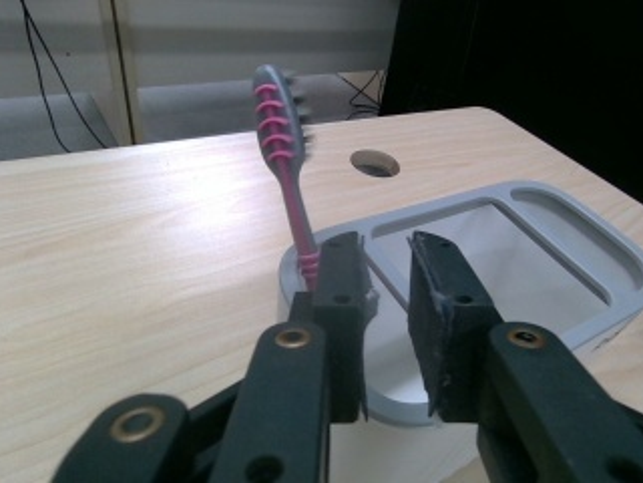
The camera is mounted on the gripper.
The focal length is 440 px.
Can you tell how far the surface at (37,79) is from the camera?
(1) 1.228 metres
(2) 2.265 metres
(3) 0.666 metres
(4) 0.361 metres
(1)
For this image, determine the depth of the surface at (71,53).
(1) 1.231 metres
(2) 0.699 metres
(1)
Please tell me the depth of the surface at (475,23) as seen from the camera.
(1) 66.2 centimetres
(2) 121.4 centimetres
(2)
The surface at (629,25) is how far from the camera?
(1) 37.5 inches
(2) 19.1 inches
(1)
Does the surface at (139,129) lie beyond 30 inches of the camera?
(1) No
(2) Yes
(2)
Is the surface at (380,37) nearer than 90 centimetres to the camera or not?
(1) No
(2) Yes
(1)
